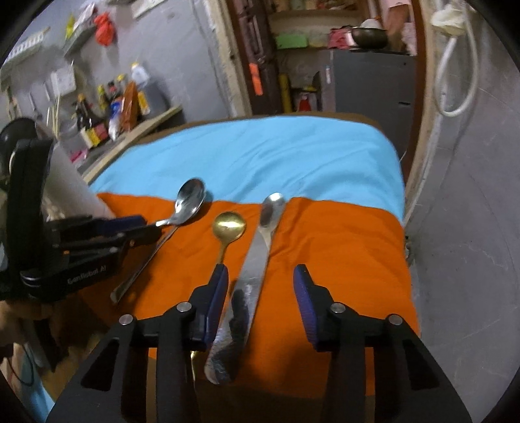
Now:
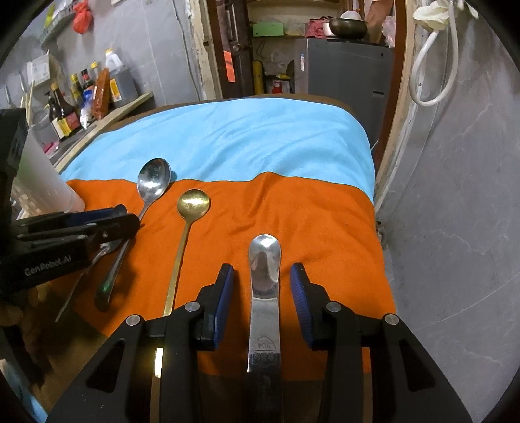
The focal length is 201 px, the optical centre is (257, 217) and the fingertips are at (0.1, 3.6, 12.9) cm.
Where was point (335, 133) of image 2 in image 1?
[365, 154]
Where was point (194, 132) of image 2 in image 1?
[226, 152]
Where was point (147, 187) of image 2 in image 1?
[183, 207]
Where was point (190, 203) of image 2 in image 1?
[225, 226]
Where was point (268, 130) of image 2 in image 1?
[300, 151]
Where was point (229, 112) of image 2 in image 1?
[261, 131]
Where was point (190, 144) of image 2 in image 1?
[223, 164]
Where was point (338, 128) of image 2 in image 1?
[367, 148]
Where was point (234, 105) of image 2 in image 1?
[265, 124]
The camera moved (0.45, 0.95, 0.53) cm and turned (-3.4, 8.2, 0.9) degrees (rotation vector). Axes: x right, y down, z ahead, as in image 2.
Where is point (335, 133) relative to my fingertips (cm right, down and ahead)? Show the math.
In image 1: (365, 154)
Lens distortion: large, but it has little effect on this depth
Without the rotation = (365, 154) rotated by (3.4, -8.2, -0.9) degrees = (331, 144)
Disparity in y = 144 − 133 = 11 px
Pixels from centre = 144 − 217 = -73 px
Depth = (focal length × move down − pixels from centre × move ahead) / disparity = (201 × 0.95 − (-73) × 0.53) / 11 = (190.95 − (-38.69)) / 11 = 229.64 / 11 = 20.9 cm
Right of the camera ≈ 9.1 cm
Down from the camera ≈ -9.8 cm
Offset = (right, down, depth) − fingertips = (9.1, -9.8, 20.9) − (0.1, 3.6, 12.9) = (9.0, -13.4, 8.0) cm
Between the fingers? no
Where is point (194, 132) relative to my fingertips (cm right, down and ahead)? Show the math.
In image 1: (226, 152)
Lens distortion: too large to triangulate
Depth ≈ 22.7 cm
Right of the camera ≈ -8.0 cm
Down from the camera ≈ -10.7 cm
Offset = (right, down, depth) − fingertips = (-8.0, -10.7, 22.7) − (0.1, 3.6, 12.9) = (-8.1, -14.3, 9.8) cm
Between the fingers? no
